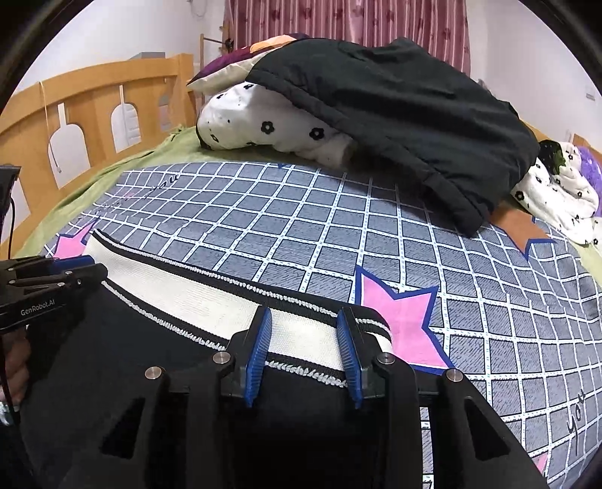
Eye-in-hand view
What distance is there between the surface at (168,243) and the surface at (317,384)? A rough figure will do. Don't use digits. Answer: nine inches
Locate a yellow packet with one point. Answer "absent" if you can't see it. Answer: absent
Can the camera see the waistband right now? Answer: yes
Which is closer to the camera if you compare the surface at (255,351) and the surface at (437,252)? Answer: the surface at (255,351)
